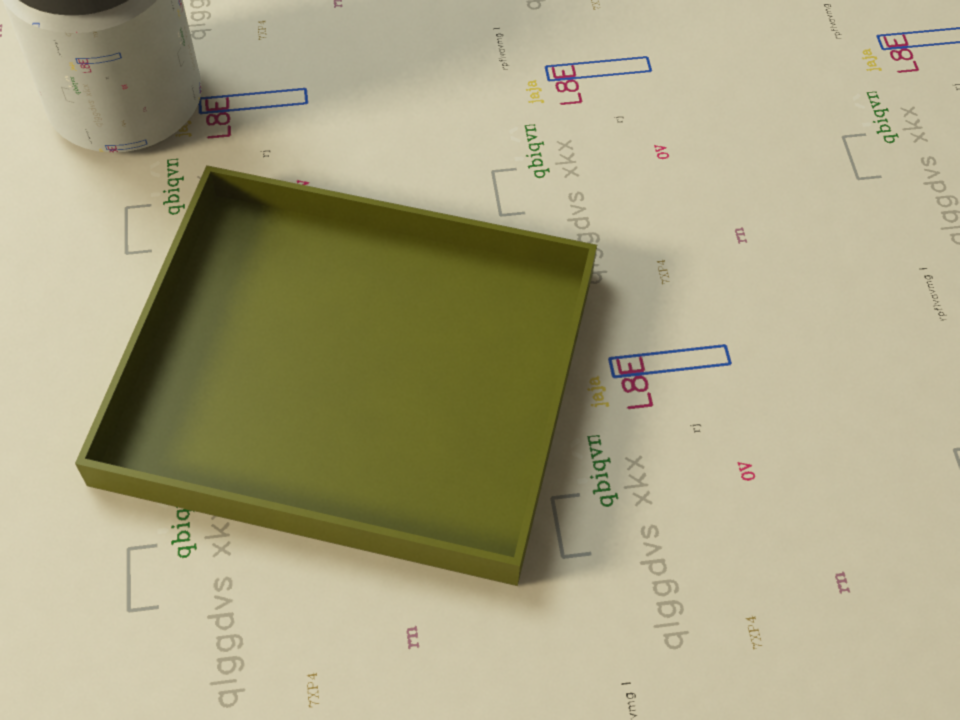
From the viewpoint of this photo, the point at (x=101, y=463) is 0.530 metres away.
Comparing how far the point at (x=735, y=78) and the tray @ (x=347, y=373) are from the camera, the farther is the point at (x=735, y=78).
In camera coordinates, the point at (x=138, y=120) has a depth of 0.615 metres.
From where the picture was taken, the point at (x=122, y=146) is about 0.625 metres away.
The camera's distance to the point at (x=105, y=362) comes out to 0.577 metres.
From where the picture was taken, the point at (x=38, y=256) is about 0.605 metres away.
